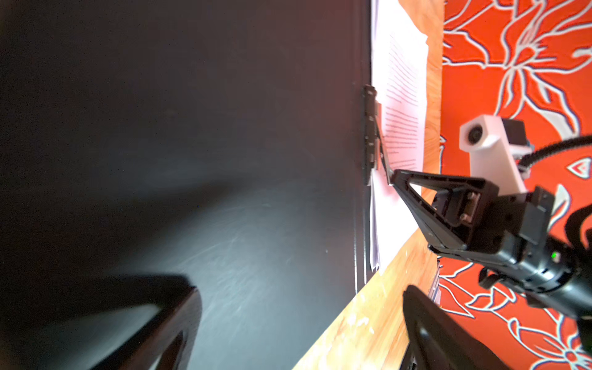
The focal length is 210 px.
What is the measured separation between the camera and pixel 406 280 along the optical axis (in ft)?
1.23

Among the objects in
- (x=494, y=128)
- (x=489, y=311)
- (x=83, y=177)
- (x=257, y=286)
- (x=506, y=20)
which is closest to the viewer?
(x=83, y=177)

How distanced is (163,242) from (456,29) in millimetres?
774

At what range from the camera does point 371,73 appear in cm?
21.6

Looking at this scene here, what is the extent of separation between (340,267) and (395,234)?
0.505 ft

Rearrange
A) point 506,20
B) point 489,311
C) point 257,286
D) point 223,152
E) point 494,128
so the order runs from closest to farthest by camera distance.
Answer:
1. point 223,152
2. point 257,286
3. point 494,128
4. point 506,20
5. point 489,311

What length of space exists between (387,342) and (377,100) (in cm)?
32.6

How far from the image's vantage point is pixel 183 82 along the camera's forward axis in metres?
0.09

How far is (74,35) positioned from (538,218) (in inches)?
10.90

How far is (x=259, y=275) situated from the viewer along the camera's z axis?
0.12m

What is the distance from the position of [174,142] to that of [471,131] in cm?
27.9

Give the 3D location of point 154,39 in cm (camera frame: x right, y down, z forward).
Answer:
(-5.6, -5.0, 8.0)

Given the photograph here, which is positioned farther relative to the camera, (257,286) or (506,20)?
(506,20)

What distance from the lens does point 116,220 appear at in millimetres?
75

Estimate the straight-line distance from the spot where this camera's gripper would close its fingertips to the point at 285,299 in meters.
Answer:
0.06

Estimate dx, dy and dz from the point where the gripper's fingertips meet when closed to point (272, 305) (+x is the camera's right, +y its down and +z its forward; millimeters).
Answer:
(-18, 26, 39)

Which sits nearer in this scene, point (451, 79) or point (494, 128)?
point (494, 128)

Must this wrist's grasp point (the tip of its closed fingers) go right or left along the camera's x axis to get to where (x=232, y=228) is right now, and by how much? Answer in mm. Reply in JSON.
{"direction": "left", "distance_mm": 35}

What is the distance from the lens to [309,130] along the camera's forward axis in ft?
0.49

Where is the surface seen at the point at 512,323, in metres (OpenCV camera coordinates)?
(0.584, 0.378, 0.572)

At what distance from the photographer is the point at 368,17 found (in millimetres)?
205

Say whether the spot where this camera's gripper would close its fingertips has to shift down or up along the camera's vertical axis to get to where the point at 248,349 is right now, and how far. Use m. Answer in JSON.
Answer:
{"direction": "down", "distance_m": 0.043}

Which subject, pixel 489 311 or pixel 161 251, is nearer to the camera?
pixel 161 251

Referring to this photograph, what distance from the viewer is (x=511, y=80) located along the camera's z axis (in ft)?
1.65

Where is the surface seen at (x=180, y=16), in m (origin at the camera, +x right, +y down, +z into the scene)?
(-0.050, -0.063, 0.086)

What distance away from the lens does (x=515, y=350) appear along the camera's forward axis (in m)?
0.58

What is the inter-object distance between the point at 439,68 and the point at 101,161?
623 mm
